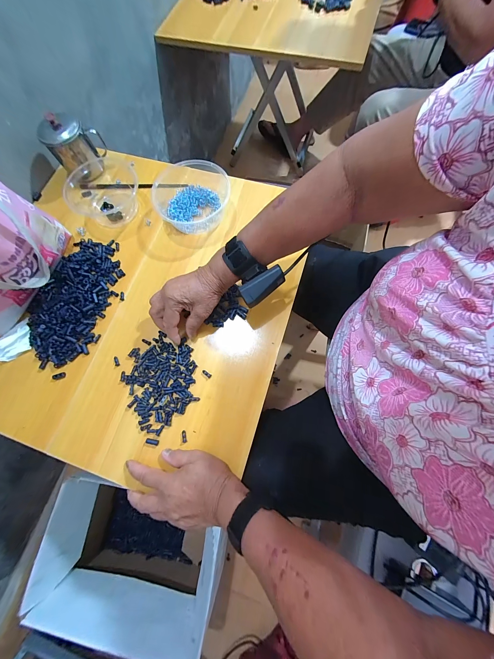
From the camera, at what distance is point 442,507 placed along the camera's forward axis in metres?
0.169

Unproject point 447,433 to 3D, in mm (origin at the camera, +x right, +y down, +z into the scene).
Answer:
(139, 72, 163)

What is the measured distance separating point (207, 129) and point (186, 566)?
5.276ft

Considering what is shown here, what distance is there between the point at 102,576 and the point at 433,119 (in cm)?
101.7

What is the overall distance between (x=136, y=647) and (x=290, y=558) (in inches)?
21.80

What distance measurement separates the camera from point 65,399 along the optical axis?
390 millimetres

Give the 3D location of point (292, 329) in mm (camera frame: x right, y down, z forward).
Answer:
(175, 1, 907)

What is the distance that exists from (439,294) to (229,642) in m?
1.025

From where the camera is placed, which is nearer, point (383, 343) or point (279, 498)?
point (383, 343)

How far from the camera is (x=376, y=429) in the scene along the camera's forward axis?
9.34 inches

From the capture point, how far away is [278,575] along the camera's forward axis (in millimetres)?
212

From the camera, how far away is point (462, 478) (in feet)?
0.515

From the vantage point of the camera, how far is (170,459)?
341 millimetres

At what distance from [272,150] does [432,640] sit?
1.485m

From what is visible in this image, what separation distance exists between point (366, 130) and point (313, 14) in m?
0.806

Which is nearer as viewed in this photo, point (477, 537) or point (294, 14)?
point (477, 537)

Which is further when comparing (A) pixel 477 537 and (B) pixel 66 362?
(B) pixel 66 362

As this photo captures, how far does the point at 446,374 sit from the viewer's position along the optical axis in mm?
182

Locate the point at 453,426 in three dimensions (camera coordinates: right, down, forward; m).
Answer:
(0.142, 0.066, 0.161)

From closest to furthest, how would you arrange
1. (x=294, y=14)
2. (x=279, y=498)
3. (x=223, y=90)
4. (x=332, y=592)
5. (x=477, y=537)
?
1. (x=477, y=537)
2. (x=332, y=592)
3. (x=279, y=498)
4. (x=294, y=14)
5. (x=223, y=90)

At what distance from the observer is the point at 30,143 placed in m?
0.478

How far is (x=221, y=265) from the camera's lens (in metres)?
0.339

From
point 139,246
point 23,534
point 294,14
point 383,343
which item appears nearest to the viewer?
point 383,343
